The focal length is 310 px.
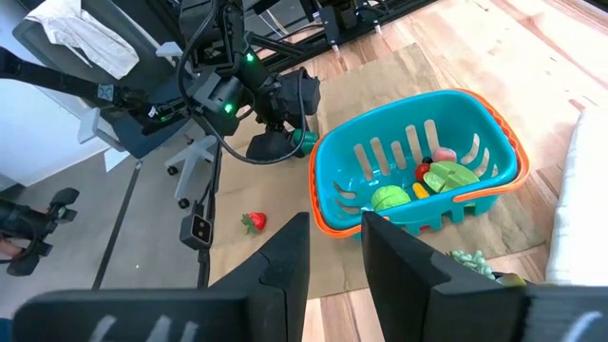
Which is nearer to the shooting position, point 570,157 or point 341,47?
point 570,157

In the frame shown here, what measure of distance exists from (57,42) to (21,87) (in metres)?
1.366

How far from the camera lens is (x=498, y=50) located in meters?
0.542

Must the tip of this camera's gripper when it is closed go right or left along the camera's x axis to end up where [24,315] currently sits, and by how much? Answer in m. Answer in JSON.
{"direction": "left", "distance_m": 0.044}

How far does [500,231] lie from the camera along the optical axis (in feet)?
1.196

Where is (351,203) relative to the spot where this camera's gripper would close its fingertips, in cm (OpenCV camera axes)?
(5.2, 3.1, 36.0)

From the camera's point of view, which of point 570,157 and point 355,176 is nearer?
point 570,157

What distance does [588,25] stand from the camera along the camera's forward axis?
0.497 meters

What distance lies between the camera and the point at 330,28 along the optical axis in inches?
29.42

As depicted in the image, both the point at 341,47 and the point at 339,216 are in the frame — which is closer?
the point at 339,216

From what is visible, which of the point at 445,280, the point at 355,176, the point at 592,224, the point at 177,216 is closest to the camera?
the point at 445,280

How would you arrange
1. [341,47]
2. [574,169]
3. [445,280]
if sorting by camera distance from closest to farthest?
[445,280] → [574,169] → [341,47]

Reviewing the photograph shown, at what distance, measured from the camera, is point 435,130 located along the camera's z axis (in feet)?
1.453

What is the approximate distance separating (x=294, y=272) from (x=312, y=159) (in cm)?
37.7

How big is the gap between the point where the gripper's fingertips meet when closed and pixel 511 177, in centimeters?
27.2

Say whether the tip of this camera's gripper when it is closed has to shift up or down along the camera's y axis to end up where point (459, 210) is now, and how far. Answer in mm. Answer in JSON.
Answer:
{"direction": "down", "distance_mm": 26}

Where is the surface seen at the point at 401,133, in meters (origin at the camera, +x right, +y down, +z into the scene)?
(0.131, -0.054, 0.446)

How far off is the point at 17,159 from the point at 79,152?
0.528 meters

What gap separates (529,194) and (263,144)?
361mm

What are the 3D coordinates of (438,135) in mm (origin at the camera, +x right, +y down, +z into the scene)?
(185, -51, 446)

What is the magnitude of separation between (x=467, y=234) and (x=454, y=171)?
0.078 m

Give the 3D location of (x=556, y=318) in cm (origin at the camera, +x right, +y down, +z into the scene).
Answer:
(2.9, 1.7, 3.6)

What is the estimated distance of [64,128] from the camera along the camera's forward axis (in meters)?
2.790

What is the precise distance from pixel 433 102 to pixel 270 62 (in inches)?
21.12

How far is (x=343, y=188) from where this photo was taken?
0.474m

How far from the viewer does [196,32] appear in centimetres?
35.3

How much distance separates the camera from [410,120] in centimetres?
43.1
